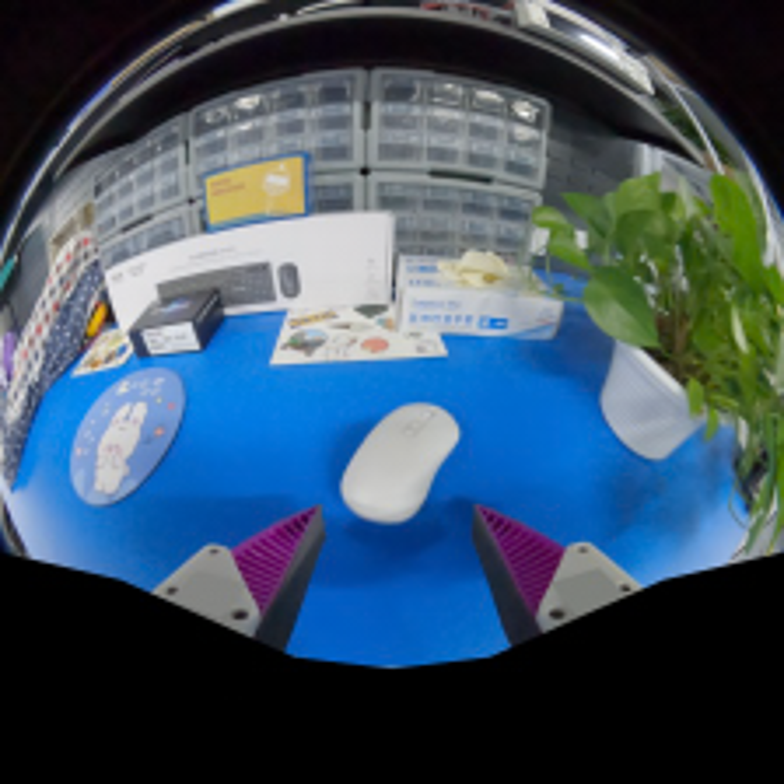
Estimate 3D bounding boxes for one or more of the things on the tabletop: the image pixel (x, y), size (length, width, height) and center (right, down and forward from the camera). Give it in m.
white computer mouse: [390, 477]; [0.110, 0.058, 0.030]; [0.009, 0.054, 0.232] m

